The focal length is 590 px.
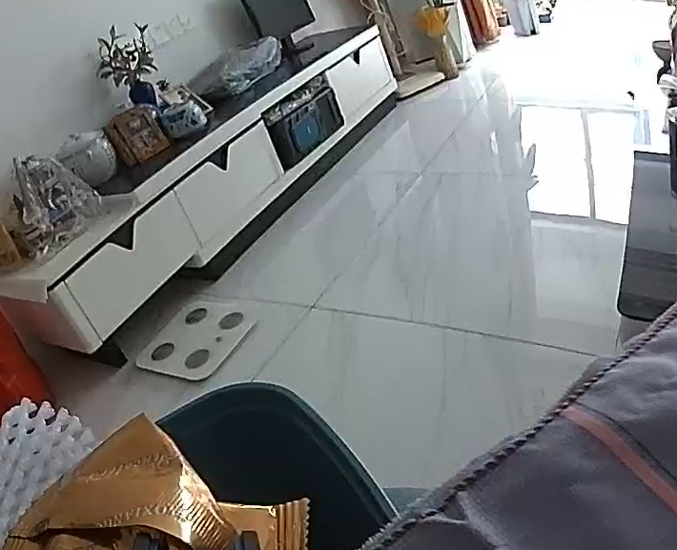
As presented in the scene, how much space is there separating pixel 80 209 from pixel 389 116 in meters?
1.637

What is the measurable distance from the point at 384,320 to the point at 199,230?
681mm

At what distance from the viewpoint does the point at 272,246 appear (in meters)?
1.988

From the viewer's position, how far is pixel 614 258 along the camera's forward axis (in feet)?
4.866

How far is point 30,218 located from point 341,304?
919 mm

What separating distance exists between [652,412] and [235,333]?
4.902 feet

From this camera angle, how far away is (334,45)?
8.172 ft

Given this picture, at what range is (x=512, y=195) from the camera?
1.879 metres

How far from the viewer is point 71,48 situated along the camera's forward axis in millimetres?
1762

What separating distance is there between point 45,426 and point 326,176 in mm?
2194

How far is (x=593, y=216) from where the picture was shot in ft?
5.486

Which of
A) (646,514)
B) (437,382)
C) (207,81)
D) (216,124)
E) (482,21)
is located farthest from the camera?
(482,21)

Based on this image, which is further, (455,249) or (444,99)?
(444,99)

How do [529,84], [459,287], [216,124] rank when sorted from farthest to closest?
1. [529,84]
2. [216,124]
3. [459,287]

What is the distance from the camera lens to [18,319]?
1.503 m

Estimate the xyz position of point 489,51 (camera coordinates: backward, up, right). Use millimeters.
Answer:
(-3351, 1381, 977)

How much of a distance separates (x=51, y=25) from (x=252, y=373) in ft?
4.430

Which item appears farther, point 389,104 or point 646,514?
point 389,104

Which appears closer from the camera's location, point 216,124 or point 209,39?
point 216,124

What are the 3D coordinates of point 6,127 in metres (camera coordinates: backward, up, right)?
(-1.582, 0.510, -0.986)

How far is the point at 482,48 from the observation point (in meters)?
3.411

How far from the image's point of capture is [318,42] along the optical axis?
2.608 metres

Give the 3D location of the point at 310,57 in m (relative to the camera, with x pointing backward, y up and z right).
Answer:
(-2.377, 0.925, -0.075)
